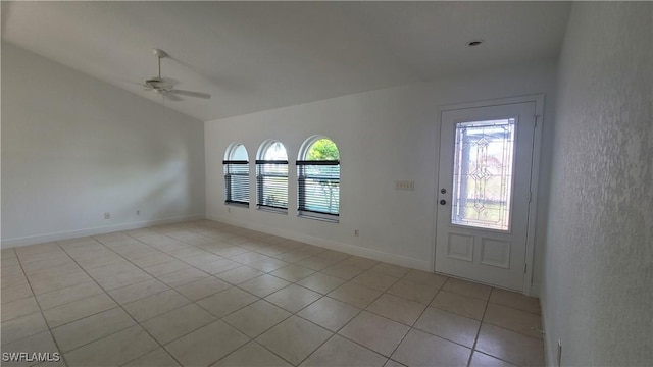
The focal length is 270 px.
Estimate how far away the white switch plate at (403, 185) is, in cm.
378.7
